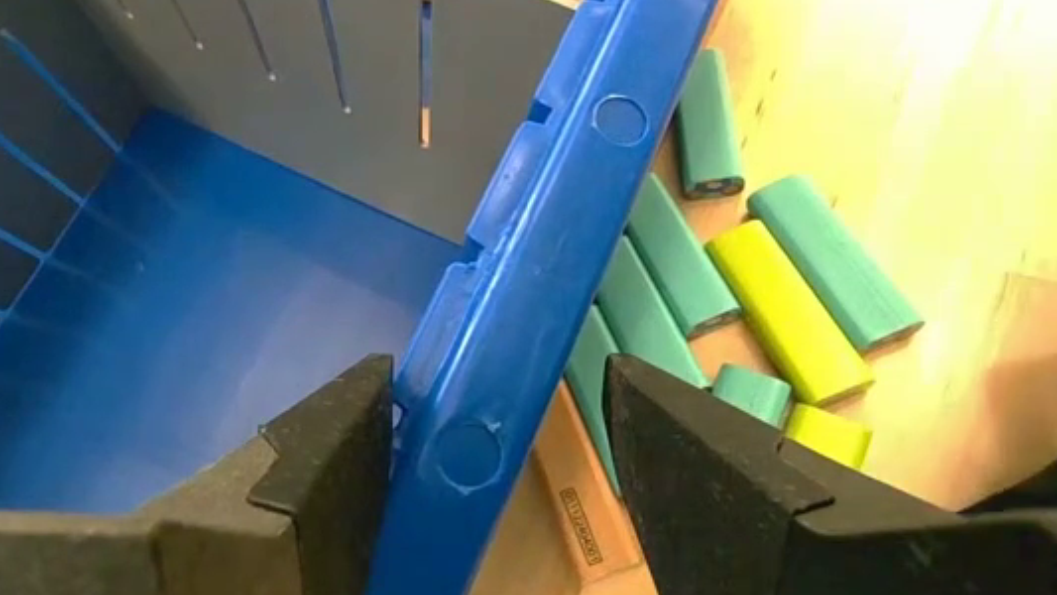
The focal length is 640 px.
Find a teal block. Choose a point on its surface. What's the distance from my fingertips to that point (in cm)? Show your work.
Where the fingertips would meet: pixel (497, 383), depth: about 11.0 cm
Teal block: pixel (865, 304), depth: about 23.5 cm
Ahead = object depth - fingertip depth = 23.5 - 11.0 = 12.5 cm
Right of the fingertips: about 14.8 cm
Down from the fingertips: about -0.7 cm
Distance = sqrt(ahead^2 + right^2 + down^2) = sqrt(12.5^2 + 14.8^2 + (-0.7)^2) = 19.4 cm
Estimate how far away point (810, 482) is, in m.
0.06
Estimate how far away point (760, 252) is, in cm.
25.4
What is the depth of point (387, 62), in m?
0.19
